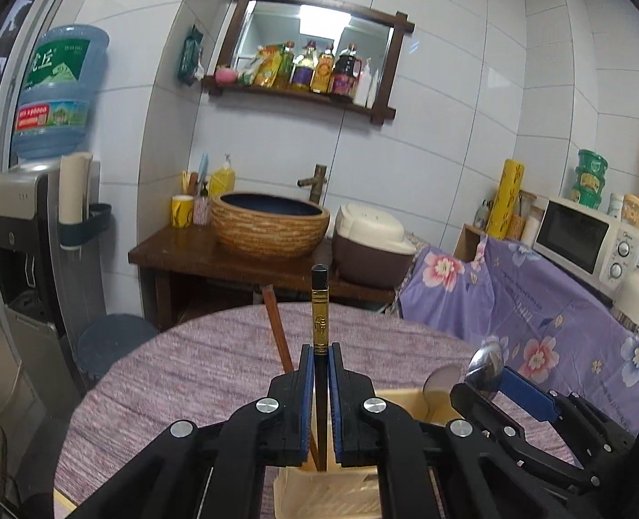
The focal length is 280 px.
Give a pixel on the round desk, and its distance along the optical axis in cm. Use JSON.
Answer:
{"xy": [176, 385], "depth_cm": 31.4}

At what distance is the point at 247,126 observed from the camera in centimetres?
99.4

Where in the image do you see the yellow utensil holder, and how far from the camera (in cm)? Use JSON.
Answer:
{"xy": [334, 502], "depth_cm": 15.2}

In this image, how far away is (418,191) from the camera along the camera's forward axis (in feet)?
3.78

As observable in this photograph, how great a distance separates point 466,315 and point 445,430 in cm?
82.7

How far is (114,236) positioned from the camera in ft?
2.29

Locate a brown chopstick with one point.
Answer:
(278, 335)

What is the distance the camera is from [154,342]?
374mm

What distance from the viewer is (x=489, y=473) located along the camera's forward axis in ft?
0.14

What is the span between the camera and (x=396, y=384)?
409mm

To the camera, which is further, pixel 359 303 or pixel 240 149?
pixel 240 149

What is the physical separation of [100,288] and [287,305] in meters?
0.71

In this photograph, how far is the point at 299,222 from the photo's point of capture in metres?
0.74

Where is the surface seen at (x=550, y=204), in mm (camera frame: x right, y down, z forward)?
(894, -235, 785)

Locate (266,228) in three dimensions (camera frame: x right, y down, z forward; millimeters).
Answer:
(-138, -81, 713)

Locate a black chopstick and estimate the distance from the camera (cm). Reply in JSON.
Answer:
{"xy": [319, 321], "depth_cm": 10.9}

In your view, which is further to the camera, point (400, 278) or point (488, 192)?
point (488, 192)

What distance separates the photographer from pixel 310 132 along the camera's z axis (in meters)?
1.03

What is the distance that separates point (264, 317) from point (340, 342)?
0.500ft

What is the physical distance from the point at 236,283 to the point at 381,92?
0.99 meters

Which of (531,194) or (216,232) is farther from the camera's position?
(531,194)
